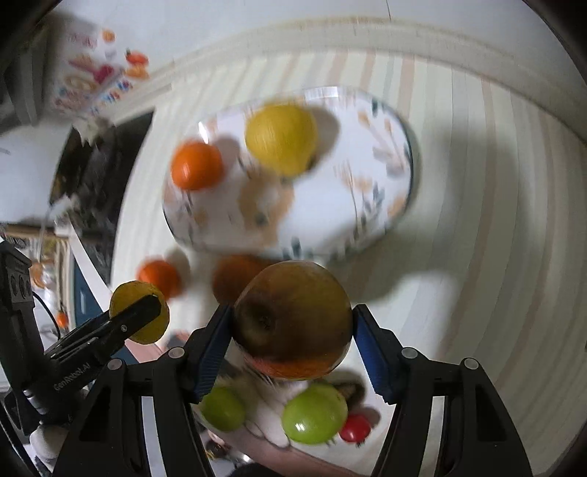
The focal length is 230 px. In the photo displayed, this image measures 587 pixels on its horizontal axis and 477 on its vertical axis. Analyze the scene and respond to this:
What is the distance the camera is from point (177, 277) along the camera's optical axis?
0.255 m

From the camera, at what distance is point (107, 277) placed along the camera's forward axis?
38.0cm

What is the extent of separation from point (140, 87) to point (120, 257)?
40.5 centimetres

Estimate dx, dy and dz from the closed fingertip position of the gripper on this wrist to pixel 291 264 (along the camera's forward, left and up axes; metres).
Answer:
(-0.028, 0.002, 0.030)

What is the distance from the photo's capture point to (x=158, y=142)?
0.321 meters

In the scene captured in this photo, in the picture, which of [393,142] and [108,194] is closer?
[393,142]

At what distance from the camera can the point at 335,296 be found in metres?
0.095

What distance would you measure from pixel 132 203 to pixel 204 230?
235mm

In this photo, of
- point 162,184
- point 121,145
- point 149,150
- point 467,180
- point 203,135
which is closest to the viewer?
point 467,180

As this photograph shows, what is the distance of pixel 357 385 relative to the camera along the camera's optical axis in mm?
173

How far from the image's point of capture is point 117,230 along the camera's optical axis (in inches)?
14.27

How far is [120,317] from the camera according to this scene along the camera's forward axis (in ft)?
0.391

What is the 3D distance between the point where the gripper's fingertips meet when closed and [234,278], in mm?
67

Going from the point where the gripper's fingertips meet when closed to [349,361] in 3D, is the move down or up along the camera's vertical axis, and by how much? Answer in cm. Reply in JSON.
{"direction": "down", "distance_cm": 6.2}

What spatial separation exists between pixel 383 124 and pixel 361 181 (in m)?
0.053

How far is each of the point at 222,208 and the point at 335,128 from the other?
14.1cm

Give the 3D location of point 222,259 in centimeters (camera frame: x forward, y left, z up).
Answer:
(23.9, 7.6, -1.0)

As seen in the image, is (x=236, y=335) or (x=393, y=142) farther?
(x=393, y=142)

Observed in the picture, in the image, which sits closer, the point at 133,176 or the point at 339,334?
the point at 339,334

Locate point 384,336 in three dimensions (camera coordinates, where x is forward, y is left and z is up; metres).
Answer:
(0.081, -0.037, -0.035)

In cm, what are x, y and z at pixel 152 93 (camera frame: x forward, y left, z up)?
(36.9, 33.6, 37.4)

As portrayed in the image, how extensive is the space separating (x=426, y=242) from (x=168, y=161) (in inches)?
14.02

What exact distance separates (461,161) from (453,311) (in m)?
0.128

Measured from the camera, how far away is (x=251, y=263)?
178 millimetres

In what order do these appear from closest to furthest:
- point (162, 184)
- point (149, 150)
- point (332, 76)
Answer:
point (332, 76) → point (162, 184) → point (149, 150)

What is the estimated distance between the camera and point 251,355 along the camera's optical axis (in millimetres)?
96

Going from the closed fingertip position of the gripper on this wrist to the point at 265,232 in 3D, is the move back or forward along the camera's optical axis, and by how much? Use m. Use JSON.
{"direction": "forward", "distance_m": 0.075}
